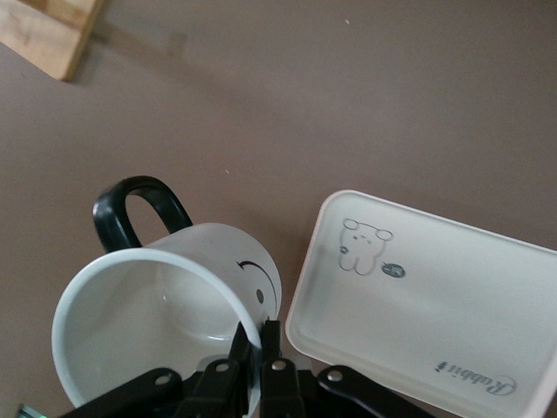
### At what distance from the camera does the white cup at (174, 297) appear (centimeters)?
About 23.0 cm.

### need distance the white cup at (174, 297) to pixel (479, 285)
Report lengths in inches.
About 13.3 in.

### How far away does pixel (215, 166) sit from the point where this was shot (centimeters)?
About 44.0 cm.

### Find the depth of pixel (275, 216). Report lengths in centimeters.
About 43.0 cm.

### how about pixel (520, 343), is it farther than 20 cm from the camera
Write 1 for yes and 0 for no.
1

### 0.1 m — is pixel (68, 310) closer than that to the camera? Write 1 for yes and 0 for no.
0

